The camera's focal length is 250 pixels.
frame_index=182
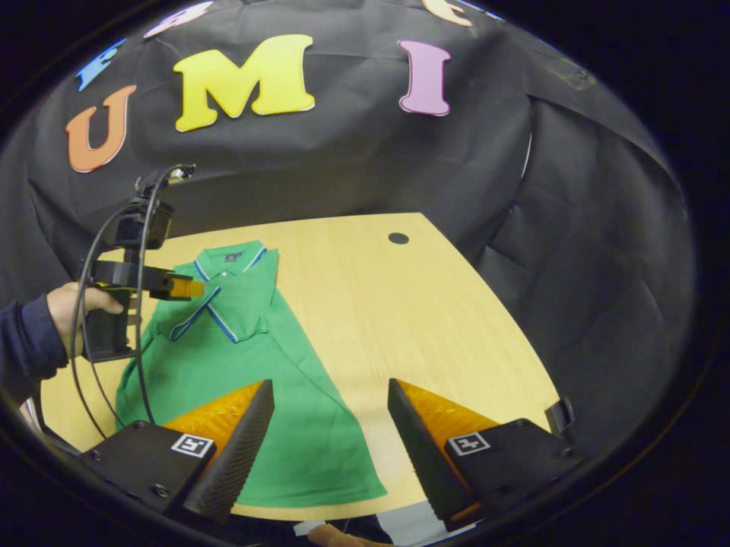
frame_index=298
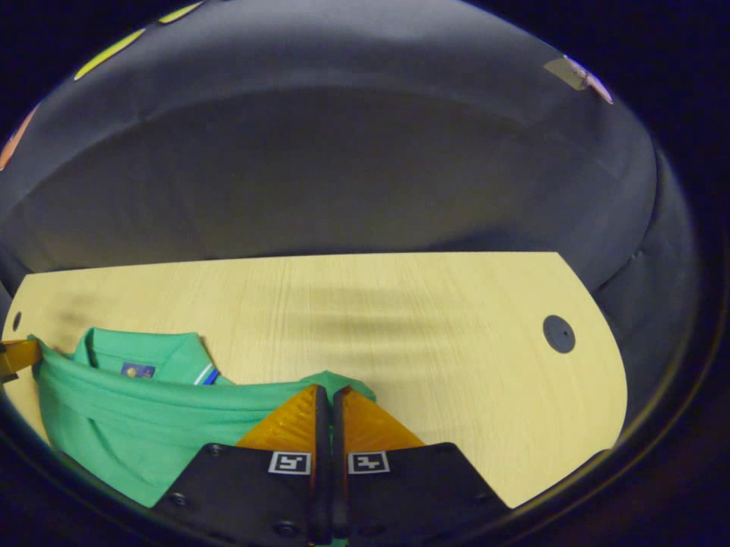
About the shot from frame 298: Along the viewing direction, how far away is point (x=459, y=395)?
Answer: 150 mm.
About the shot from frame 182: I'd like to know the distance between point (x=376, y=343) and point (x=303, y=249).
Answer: 320 mm.
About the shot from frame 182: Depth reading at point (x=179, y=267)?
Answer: 473 mm.
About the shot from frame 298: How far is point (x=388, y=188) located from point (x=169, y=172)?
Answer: 196 mm.
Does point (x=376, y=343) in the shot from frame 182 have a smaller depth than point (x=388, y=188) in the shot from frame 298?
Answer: No.
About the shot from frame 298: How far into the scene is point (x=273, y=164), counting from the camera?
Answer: 166 mm.
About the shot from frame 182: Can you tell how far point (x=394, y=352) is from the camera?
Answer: 353 mm.
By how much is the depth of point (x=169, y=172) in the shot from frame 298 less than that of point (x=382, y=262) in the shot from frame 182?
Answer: 394 mm.
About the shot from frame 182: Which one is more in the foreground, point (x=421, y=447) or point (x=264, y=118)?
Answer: Point (x=421, y=447).
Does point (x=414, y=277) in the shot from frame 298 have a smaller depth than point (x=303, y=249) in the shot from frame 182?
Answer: Yes.
